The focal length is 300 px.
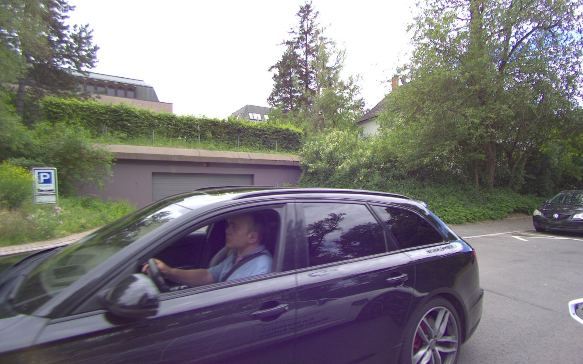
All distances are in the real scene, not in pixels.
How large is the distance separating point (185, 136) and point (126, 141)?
3199mm

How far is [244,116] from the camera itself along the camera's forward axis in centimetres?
1927

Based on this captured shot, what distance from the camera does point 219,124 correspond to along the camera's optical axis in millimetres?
18435

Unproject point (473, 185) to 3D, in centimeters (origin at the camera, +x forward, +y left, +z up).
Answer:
(1374, -828, -6)

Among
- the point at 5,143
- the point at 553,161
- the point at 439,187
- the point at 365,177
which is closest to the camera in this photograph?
the point at 5,143

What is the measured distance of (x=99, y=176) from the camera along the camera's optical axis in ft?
37.3

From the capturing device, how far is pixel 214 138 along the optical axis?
1836 cm

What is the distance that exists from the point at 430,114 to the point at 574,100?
375 inches

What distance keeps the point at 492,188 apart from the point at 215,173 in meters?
14.2

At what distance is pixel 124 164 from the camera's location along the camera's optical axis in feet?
48.0

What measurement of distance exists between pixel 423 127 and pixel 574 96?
7385 mm

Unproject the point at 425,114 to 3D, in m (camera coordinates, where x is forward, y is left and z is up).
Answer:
(11.94, -5.27, 2.68)

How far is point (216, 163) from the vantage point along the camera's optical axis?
16.9 m

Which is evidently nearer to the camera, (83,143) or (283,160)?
(83,143)

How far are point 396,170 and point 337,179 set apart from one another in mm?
2762

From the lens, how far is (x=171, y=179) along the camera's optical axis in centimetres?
1601

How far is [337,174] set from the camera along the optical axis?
1501 centimetres

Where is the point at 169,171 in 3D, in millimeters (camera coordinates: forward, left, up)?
(15934, 6627, 628)

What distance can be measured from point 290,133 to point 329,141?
4555mm

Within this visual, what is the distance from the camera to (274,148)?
2001 cm

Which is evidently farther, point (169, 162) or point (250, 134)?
point (250, 134)

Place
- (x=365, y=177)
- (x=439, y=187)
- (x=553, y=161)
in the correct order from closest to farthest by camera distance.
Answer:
(x=439, y=187) < (x=365, y=177) < (x=553, y=161)

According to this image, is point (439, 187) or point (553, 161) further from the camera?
point (553, 161)
